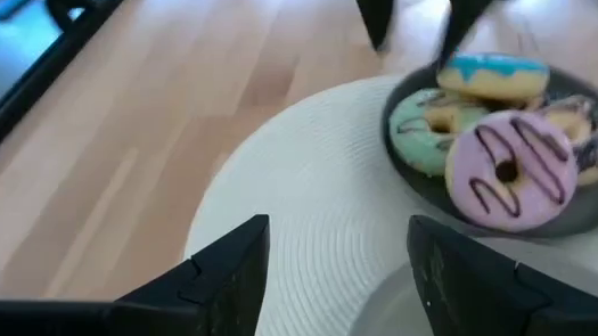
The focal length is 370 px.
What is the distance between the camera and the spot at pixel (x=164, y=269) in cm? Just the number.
28.2

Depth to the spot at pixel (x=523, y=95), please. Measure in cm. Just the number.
28.6

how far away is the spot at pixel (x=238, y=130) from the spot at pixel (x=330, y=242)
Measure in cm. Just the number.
15.1

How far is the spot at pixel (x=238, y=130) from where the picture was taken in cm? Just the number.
36.7

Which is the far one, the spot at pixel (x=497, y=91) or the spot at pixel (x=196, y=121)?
spot at pixel (x=196, y=121)

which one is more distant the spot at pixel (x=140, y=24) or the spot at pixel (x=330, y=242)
spot at pixel (x=140, y=24)

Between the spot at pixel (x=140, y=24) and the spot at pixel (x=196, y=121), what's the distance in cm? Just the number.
22.5

